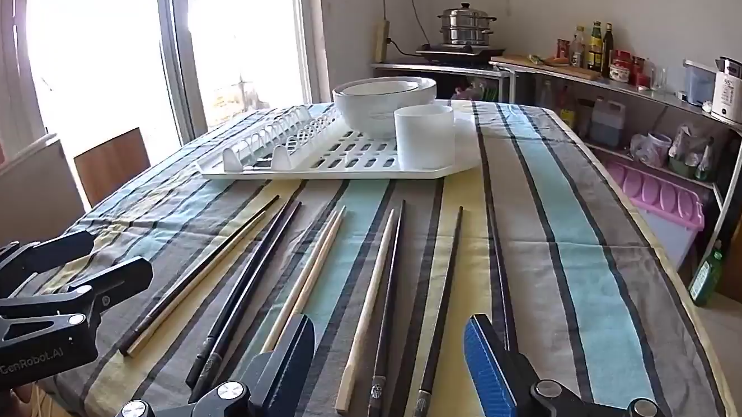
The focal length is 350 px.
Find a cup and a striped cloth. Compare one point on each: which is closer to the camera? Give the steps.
Cup: at (424, 129), depth ≈ 35.3 cm
Striped cloth: at (605, 319), depth ≈ 19.6 cm
Compare the depths: 19.6 < 35.3
Closer: striped cloth
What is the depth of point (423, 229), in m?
0.30
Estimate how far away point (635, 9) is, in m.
1.01
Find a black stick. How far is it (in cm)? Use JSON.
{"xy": [381, 359], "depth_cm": 18.6}
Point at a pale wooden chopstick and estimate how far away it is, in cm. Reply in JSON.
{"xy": [294, 304], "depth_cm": 22.8}
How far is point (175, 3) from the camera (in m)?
0.91
